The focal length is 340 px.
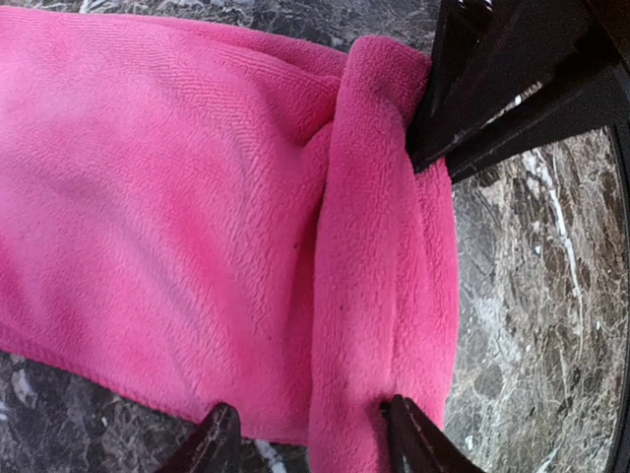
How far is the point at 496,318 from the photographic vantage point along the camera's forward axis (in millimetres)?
129

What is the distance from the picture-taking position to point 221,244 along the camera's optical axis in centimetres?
10.2

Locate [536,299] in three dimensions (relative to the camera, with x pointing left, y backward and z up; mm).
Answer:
(-110, -134, -29)

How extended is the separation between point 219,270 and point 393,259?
5.2cm

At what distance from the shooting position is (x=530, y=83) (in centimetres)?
6.9

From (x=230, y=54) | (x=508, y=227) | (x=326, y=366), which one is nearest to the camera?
(x=326, y=366)

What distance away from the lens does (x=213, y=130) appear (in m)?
0.10

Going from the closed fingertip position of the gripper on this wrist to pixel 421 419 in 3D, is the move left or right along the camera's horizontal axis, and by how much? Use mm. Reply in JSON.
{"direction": "right", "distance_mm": 27}

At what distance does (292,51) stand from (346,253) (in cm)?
8.5

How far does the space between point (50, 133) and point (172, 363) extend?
96 mm

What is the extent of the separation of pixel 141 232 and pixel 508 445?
184mm

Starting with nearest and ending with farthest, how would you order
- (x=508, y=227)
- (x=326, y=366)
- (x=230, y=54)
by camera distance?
(x=326, y=366) < (x=230, y=54) < (x=508, y=227)

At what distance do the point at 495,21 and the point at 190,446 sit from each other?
12.6 cm

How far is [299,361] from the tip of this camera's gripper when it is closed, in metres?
0.02

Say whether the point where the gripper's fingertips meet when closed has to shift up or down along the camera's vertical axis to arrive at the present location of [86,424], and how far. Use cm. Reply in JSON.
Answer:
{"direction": "down", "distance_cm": 1.9}

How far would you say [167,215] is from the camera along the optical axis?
0.330 ft

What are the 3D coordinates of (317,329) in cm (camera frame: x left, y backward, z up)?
(-0.3, -9.3, -2.6)

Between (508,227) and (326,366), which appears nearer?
(326,366)

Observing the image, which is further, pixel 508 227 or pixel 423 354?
pixel 508 227

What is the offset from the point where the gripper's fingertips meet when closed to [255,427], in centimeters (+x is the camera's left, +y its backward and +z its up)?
(2.0, -0.7, -0.9)

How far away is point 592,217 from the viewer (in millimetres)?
148

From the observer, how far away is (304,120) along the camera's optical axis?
112mm

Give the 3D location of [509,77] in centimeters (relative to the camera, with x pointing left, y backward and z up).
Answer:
(-5.3, -7.0, 4.2)

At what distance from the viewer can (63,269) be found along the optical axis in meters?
0.10

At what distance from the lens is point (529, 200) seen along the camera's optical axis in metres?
0.14

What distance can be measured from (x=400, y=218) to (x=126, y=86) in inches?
4.25
